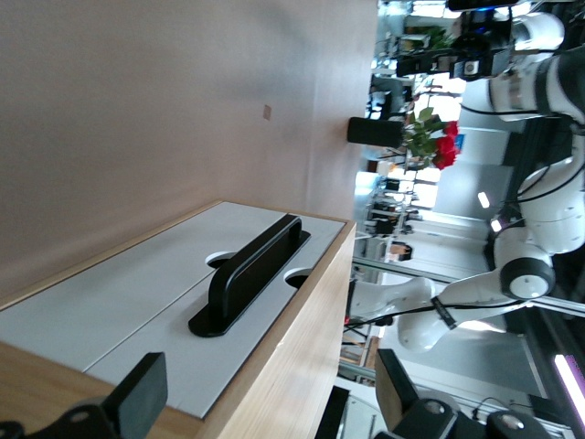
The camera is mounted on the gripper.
Input: The point at 230,202 is how far from the camera?
a: 52.0 cm
b: 95.7 cm
c: 176.1 cm
Output: a: 52.0 cm
Input: The point at 134,318 is how far from the camera?
a: 6.2 cm
b: 24.8 cm
c: 15.6 cm
d: 9.9 cm
Output: b: 24.8 cm
Input: The point at 291,62 is how far from the camera?
a: 137.7 cm
b: 69.4 cm
Output: b: 69.4 cm
Input: The point at 147,347 is how far from the camera?
a: 22.0 cm
b: 15.2 cm
Output: a: 22.0 cm
